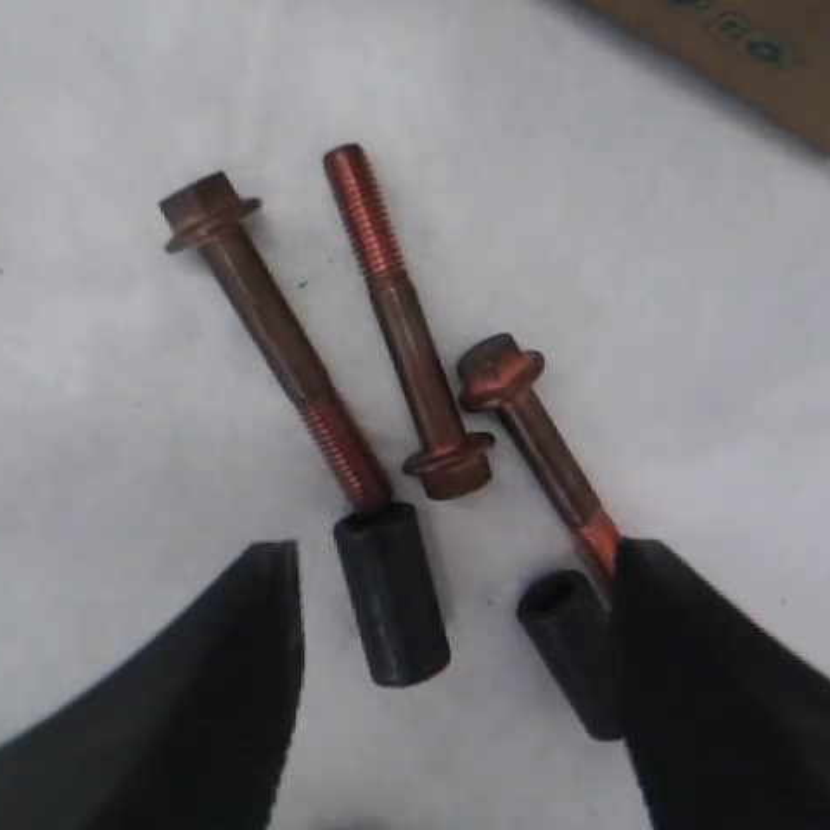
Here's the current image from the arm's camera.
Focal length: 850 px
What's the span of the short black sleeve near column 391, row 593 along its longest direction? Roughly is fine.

4 centimeters

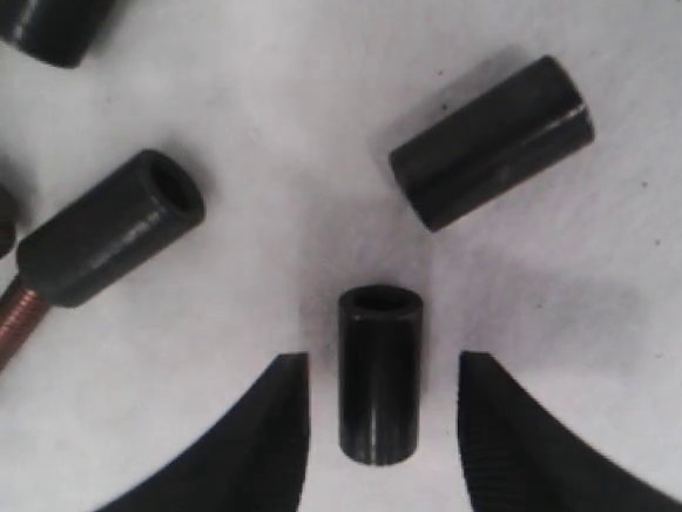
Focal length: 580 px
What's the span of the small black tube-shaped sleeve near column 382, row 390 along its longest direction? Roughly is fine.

4 centimeters

